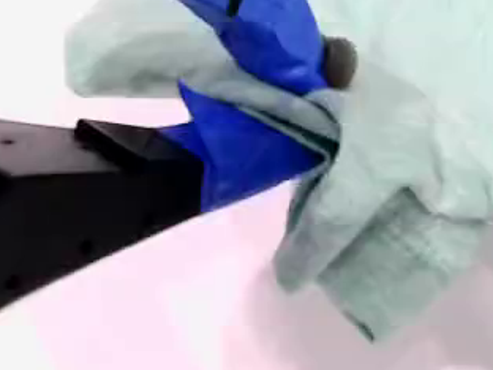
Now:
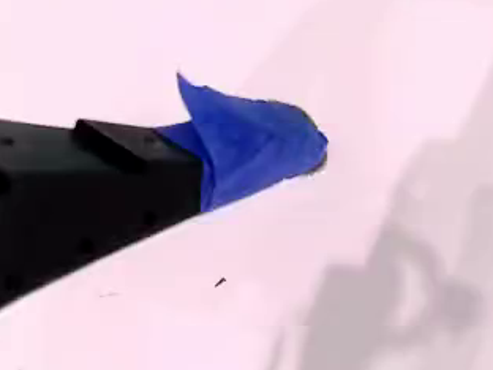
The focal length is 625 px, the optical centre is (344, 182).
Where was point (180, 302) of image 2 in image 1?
out of view
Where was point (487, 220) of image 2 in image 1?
out of view
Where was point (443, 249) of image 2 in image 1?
out of view
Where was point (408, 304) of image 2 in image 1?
out of view
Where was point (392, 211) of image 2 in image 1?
out of view
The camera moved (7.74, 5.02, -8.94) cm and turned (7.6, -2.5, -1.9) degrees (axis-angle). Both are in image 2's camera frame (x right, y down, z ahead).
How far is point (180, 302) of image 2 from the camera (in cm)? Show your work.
In image 1: out of view, so can't triangulate
Estimated depth ≈ 22.1 cm
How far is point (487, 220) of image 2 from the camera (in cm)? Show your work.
In image 1: out of view, so can't triangulate
Estimated depth ≈ 15.7 cm
